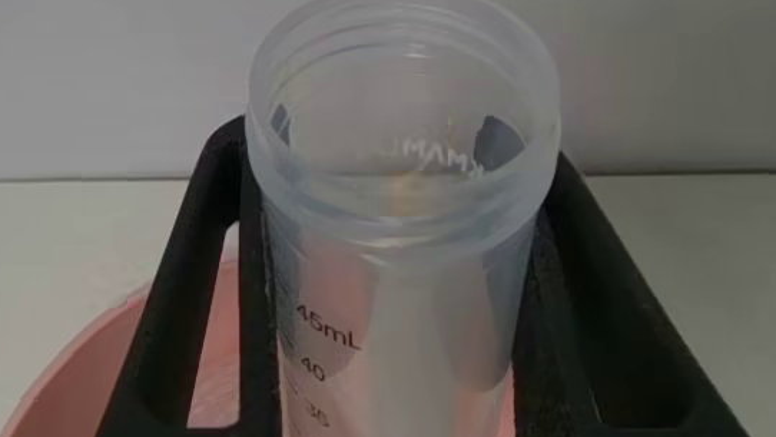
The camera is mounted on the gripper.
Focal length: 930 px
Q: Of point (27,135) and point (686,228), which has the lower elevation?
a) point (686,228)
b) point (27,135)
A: a
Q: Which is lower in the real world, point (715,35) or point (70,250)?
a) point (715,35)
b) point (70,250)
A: b
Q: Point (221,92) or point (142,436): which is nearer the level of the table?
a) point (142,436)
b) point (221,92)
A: b
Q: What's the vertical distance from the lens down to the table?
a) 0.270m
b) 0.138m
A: a
